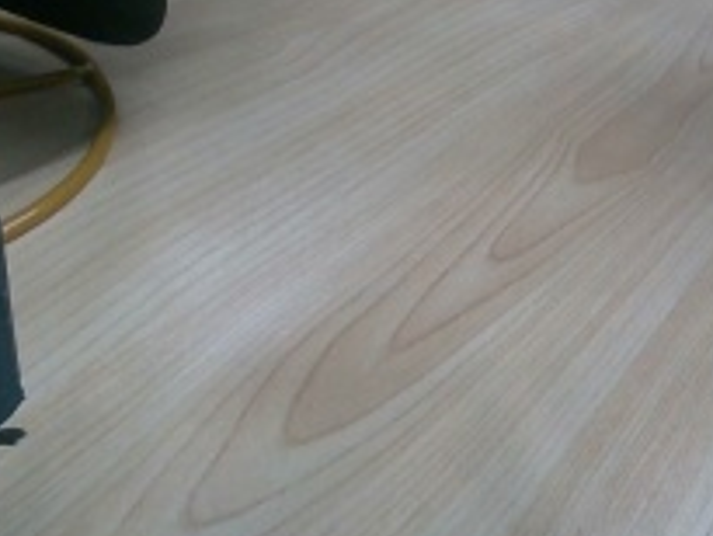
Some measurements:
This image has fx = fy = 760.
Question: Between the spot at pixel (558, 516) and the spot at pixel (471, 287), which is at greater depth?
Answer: The spot at pixel (471, 287)

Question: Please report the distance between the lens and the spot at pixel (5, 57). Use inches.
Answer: Around 10.5 inches

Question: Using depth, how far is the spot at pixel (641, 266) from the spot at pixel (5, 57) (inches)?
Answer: Around 9.1 inches

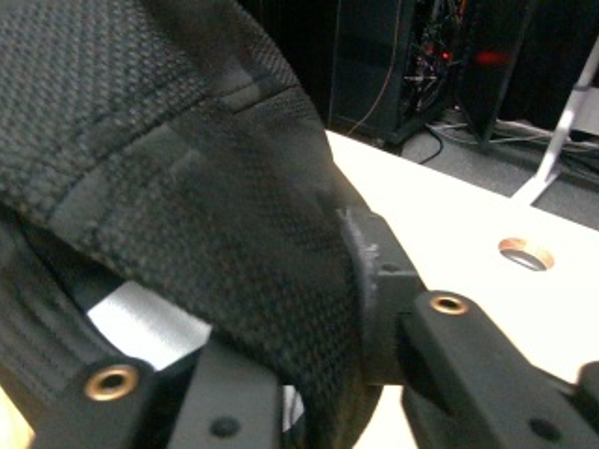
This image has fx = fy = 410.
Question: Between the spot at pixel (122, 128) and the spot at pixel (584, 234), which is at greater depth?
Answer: The spot at pixel (584, 234)

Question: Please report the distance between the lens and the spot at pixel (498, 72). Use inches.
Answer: Around 60.4 inches

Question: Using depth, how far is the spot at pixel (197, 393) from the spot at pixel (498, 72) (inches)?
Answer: Around 69.4 inches

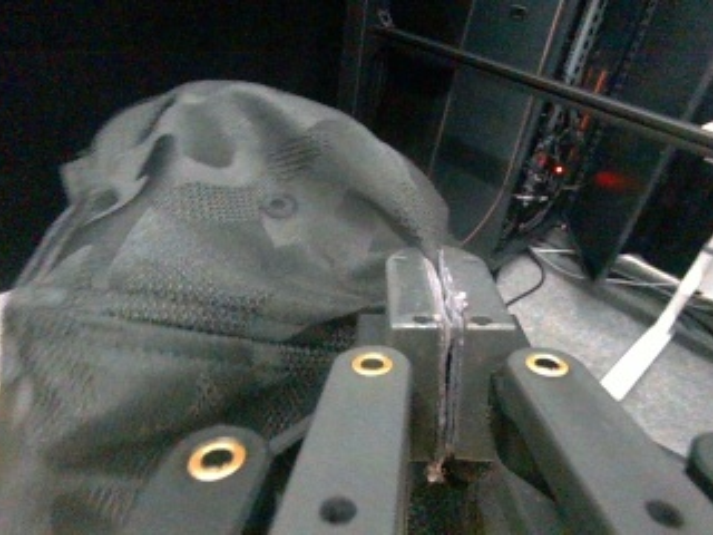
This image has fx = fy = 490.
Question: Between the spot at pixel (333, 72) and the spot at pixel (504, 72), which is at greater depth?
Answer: The spot at pixel (333, 72)

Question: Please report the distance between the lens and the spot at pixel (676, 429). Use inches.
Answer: Around 50.8 inches

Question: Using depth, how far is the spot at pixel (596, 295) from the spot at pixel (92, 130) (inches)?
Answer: Around 66.0 inches

